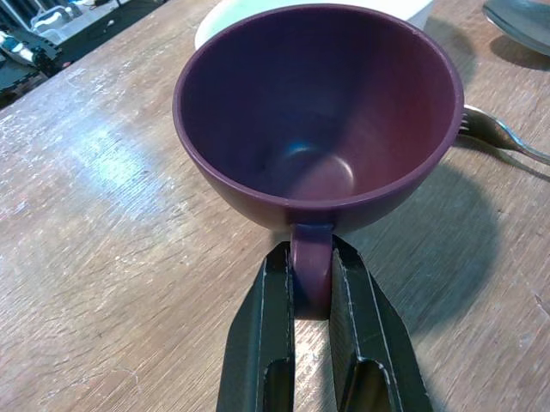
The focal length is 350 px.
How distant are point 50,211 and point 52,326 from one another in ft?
0.319

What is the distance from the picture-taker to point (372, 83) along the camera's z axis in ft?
0.475

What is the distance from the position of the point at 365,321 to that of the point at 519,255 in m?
0.097

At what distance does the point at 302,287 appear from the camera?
0.292 ft

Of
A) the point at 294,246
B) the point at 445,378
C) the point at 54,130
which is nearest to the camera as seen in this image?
the point at 294,246

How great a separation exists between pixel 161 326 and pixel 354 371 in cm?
11.9

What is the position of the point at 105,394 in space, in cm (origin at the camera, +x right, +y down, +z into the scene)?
(-7.4, 8.0, 14.7)

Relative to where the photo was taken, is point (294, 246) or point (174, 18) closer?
point (294, 246)

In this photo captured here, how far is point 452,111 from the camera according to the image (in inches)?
3.85

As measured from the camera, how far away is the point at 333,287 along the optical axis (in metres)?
0.088

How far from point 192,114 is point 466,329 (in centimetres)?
12.2

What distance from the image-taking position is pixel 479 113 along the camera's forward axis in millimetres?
168

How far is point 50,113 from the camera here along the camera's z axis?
347 millimetres

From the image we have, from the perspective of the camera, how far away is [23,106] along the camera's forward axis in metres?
0.377

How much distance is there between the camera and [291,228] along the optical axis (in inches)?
3.81

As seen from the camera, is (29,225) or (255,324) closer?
(255,324)

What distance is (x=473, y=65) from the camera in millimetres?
206

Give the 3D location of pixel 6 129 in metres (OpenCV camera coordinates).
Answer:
(-0.279, -0.079, 0.354)

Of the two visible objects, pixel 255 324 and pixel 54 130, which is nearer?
pixel 255 324

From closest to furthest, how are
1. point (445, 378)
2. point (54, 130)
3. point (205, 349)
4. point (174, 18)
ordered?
point (445, 378) < point (205, 349) < point (54, 130) < point (174, 18)

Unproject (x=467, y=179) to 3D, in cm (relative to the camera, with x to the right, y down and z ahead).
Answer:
(8.7, -1.2, 16.0)

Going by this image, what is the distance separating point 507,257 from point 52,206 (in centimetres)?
27.2

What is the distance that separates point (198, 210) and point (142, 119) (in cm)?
13.1
